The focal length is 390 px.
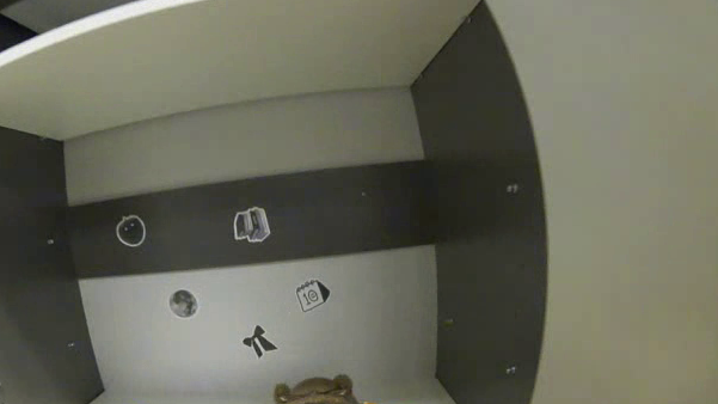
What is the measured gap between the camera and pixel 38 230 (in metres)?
0.35

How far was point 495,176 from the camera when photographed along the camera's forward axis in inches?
12.15

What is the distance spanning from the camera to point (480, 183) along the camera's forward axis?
0.34m

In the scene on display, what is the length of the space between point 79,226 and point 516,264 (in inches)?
20.97

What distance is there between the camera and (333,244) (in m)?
0.48

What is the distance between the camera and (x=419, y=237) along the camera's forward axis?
0.50 m

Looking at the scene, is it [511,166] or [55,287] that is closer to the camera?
[511,166]

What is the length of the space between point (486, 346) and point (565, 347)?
156mm

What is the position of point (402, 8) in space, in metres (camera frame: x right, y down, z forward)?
(0.046, -0.173, 0.272)

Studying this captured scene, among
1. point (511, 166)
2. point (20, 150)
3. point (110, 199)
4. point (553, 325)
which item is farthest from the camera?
point (110, 199)

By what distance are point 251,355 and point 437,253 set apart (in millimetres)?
290

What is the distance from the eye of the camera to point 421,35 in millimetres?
328

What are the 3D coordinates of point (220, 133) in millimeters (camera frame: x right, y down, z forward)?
(-175, -105, 470)

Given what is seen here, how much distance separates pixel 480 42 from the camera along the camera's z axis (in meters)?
0.28

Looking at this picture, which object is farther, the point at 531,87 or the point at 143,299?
the point at 143,299

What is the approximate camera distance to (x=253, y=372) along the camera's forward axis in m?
0.46

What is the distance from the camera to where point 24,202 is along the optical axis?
32.5 cm

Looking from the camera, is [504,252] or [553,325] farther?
[504,252]

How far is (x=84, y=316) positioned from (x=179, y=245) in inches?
7.85

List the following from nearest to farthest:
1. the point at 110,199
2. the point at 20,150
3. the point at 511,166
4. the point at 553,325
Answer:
the point at 553,325
the point at 511,166
the point at 20,150
the point at 110,199

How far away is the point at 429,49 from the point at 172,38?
244 millimetres

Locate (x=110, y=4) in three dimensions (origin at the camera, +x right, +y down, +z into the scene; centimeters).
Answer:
(-27.5, -29.5, 34.2)

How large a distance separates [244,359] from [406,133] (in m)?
0.41
